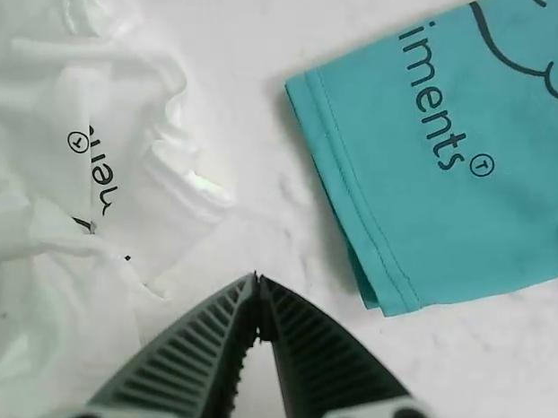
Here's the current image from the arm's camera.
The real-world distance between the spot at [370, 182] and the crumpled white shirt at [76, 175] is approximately 17 cm.
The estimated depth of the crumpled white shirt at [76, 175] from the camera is 24 cm.
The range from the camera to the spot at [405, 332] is 24 cm.
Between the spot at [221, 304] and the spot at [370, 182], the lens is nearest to the spot at [221, 304].
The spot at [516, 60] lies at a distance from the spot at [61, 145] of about 24 cm.
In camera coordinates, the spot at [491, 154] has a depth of 21 cm.
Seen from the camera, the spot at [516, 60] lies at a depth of 20 cm.
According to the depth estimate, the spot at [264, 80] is 22 cm from the camera.
